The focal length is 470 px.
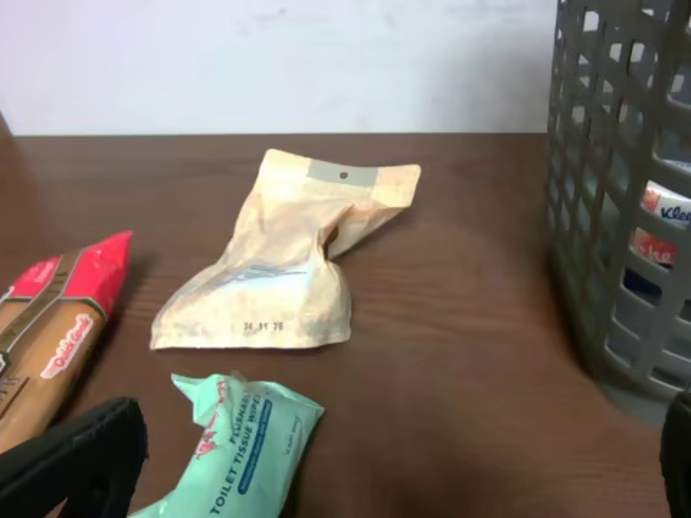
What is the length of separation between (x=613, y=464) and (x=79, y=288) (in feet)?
1.148

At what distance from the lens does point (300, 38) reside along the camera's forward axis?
553mm

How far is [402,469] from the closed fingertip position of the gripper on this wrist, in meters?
0.177

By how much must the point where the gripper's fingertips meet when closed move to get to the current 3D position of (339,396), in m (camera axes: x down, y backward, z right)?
(0.052, -0.197, -0.007)

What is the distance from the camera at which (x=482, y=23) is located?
20.31 inches

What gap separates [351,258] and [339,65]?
0.933ft

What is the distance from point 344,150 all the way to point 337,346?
31.4 centimetres

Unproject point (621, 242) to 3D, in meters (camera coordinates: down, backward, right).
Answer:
(-0.008, -0.208, 0.126)

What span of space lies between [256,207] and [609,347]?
29.9 centimetres

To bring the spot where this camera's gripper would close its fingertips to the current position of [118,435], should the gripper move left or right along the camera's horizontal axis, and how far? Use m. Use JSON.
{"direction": "left", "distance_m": 0.046}

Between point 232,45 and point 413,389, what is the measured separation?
474 millimetres

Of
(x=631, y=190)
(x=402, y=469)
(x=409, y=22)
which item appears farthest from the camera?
(x=409, y=22)

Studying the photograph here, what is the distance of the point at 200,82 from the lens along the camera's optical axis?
0.603 metres

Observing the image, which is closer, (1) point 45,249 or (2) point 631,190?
(2) point 631,190

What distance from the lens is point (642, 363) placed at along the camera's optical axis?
0.738ft

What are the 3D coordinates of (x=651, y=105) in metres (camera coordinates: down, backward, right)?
(-0.058, -0.169, 0.115)

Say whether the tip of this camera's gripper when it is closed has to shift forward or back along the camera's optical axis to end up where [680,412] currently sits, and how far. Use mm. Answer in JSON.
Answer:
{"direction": "back", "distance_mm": 21}

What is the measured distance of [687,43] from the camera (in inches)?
5.79

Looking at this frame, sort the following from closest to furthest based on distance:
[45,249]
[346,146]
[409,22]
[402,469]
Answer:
[402,469] < [45,249] < [409,22] < [346,146]

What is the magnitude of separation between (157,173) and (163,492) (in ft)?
1.304

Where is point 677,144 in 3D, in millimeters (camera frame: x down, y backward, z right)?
(-44, -173, 128)

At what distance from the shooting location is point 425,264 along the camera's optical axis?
38.9 cm

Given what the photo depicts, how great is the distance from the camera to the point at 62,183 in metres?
0.551

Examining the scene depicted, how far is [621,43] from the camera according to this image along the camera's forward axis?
19.2cm

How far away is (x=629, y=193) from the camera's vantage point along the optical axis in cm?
19.4

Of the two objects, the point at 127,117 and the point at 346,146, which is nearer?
the point at 346,146

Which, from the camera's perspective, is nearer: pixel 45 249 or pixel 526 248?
pixel 526 248
